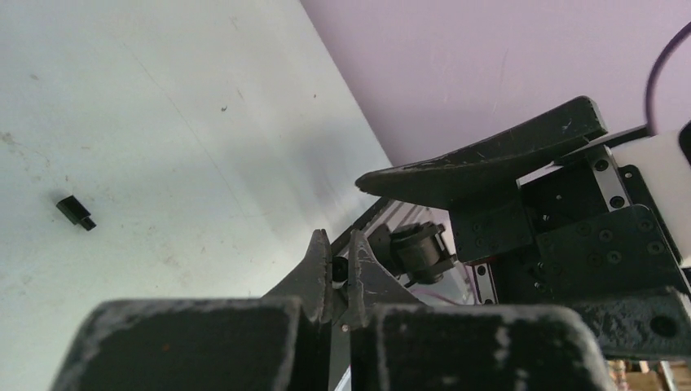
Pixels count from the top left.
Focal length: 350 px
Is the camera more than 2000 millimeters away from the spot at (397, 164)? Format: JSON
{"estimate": false}
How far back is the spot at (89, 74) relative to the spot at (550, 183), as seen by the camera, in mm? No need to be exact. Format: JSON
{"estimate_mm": 172}
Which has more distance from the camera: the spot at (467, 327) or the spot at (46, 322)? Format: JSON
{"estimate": "spot at (46, 322)"}
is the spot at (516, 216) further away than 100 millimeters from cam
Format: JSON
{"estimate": true}
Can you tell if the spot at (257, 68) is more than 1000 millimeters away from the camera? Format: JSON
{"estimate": false}
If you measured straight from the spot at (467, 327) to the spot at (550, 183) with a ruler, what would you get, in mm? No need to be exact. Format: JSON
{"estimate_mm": 192}
